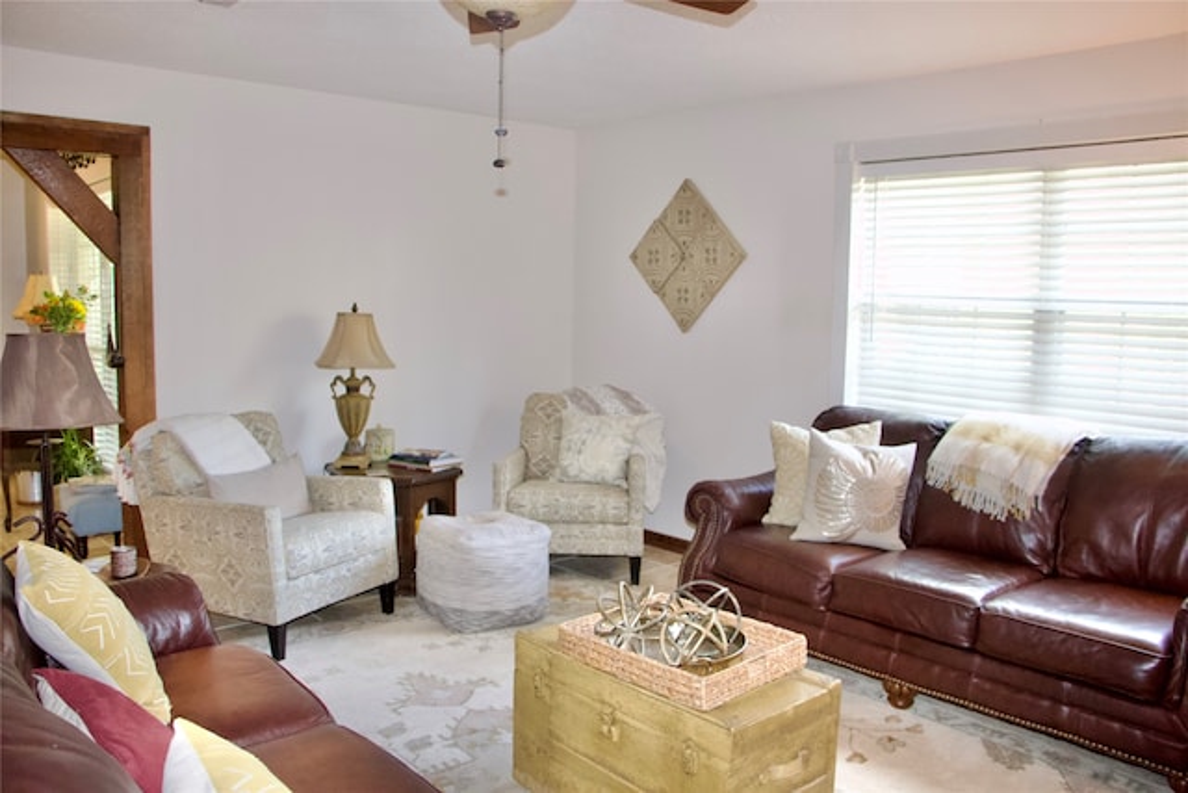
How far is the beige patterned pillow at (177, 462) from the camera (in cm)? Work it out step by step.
Endpoints: (167, 431), (167, 495)
Physical size: about 25.8 cm
Size in the image = 495 - 431 = 64 px
Focal length: about 980 px
Depth = focal length * physical size / size in the image = 980 * 25.8 / 64 = 395.1 cm
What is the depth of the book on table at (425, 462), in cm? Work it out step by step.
Endpoints: (387, 461), (462, 461)
Physical size: about 36.0 cm
Size in the image = 462 - 387 = 75 px
Depth = focal length * physical size / size in the image = 980 * 36.0 / 75 = 470.4 cm
